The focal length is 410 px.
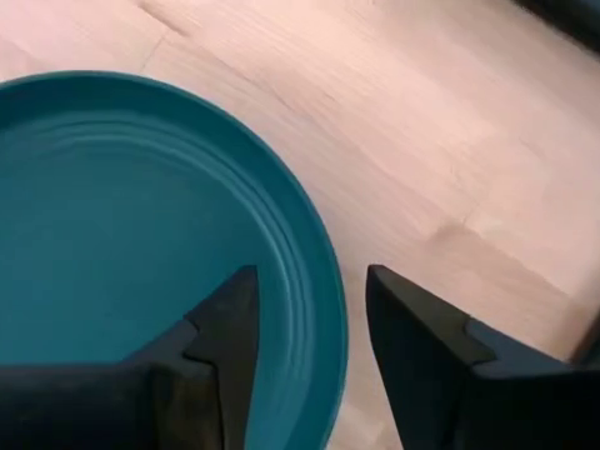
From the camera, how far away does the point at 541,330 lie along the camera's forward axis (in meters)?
0.194

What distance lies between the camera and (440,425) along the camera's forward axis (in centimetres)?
7.0

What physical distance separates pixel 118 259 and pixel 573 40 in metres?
0.235

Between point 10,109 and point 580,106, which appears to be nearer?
point 10,109

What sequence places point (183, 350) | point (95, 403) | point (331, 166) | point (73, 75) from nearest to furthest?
1. point (95, 403)
2. point (183, 350)
3. point (73, 75)
4. point (331, 166)

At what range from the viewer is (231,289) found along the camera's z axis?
0.290 ft

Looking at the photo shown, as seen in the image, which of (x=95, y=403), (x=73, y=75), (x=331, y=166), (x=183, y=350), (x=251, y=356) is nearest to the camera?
(x=95, y=403)

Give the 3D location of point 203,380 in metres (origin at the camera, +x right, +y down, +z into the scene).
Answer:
(-0.013, 0.021, 0.054)

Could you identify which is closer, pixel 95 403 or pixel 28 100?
pixel 95 403

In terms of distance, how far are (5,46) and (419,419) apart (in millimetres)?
221

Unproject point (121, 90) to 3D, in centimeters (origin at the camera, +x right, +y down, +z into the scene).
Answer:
(-7.3, -5.5, 16.0)

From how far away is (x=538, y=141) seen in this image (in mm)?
198

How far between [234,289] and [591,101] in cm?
20.4

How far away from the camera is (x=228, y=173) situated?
0.174 m

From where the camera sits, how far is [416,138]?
19.3 cm

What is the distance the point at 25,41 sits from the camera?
0.582ft

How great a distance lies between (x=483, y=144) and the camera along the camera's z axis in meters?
0.196

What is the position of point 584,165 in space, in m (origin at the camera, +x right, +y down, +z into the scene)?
(0.134, -0.028, 0.200)

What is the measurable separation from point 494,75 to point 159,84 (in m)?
0.154

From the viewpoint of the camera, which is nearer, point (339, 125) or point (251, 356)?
point (251, 356)

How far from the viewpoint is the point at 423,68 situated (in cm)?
19.5

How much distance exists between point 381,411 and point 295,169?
0.117m

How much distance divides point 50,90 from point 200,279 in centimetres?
9.8
